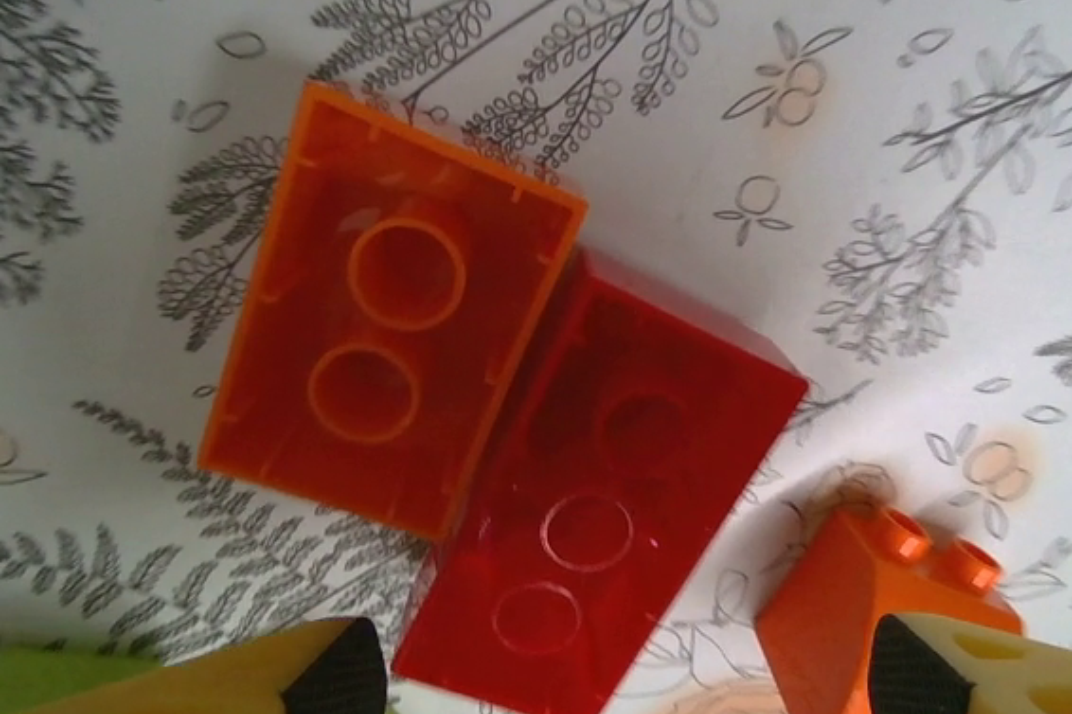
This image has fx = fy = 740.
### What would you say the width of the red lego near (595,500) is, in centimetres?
It measures about 3.3 centimetres.

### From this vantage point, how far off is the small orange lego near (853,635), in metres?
The depth is 0.109 metres.

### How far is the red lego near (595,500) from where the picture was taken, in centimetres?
Close to 9.8 centimetres.

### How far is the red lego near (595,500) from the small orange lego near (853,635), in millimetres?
About 45 millimetres apart.

